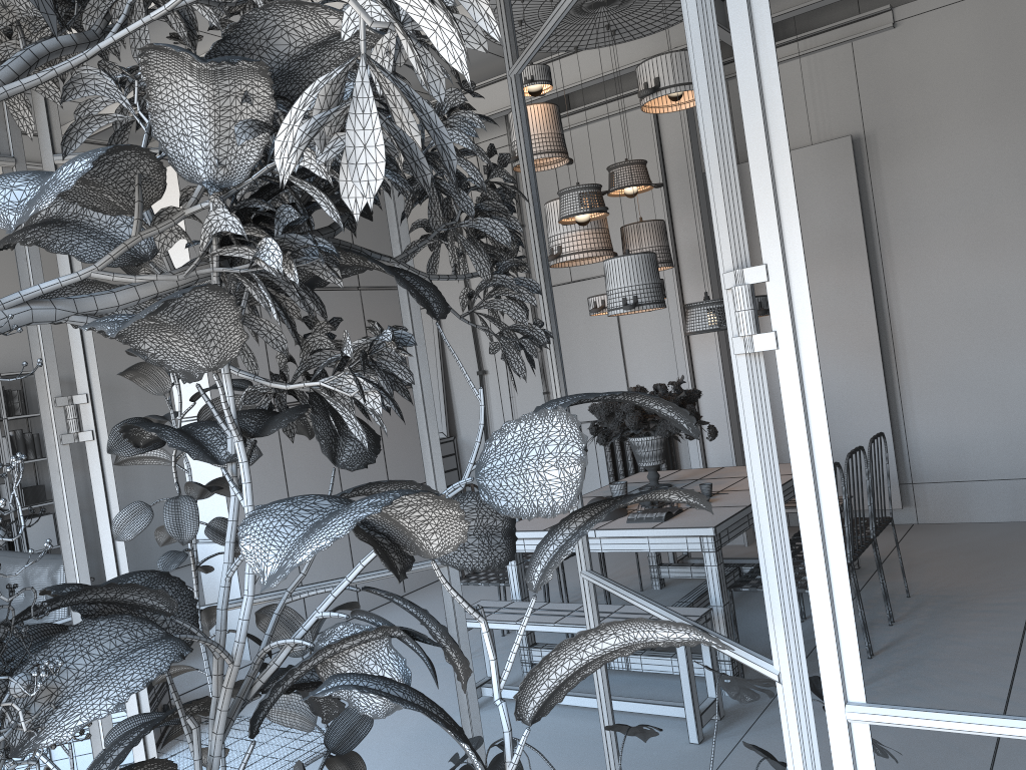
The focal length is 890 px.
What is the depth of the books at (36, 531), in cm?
843.1
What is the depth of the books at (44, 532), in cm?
838.4
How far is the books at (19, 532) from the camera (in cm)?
854.8
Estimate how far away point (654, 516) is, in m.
4.414
